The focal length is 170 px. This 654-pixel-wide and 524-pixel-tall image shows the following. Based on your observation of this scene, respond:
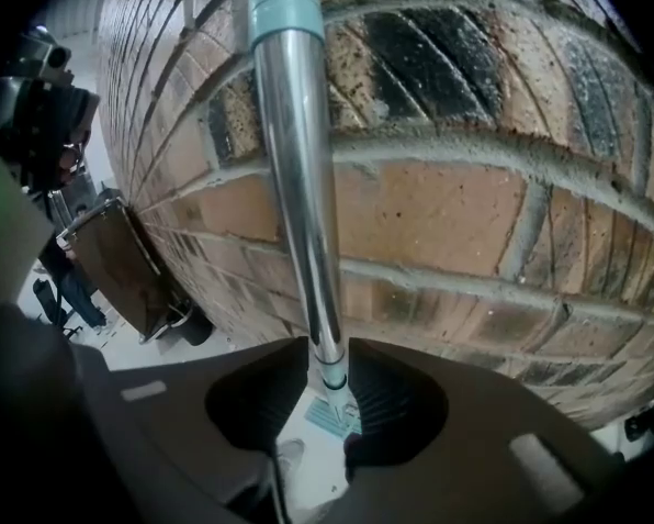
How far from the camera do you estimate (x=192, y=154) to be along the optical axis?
10.7 centimetres

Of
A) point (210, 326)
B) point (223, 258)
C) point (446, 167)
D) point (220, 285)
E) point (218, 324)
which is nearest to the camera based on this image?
point (446, 167)

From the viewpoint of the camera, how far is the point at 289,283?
0.147 metres

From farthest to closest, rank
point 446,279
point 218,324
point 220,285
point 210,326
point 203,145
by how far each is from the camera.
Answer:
point 210,326 > point 218,324 > point 220,285 > point 203,145 > point 446,279

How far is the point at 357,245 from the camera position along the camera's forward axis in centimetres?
8.8

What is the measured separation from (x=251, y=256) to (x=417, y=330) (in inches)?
6.09

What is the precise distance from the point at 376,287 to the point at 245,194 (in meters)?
0.109

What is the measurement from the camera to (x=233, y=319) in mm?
440

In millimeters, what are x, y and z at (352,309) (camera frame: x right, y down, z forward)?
(20, 37, 126)

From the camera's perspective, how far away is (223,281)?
0.258m

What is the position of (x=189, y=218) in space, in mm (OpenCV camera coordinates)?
(-188, -59, 184)

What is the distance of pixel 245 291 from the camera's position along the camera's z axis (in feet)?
0.735

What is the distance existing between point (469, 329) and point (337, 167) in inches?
4.81

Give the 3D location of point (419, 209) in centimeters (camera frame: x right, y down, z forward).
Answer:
(3.9, -2.2, 6.2)

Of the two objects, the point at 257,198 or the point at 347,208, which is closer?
the point at 347,208

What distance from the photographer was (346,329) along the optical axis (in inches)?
6.02

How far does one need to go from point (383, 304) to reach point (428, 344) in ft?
0.176

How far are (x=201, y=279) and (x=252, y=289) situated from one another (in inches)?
11.31

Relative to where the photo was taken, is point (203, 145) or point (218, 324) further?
point (218, 324)

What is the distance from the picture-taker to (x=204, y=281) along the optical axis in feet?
1.181

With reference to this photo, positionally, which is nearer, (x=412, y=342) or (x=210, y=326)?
(x=412, y=342)

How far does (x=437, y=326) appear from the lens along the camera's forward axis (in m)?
0.095

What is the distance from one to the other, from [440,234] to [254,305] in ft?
0.841
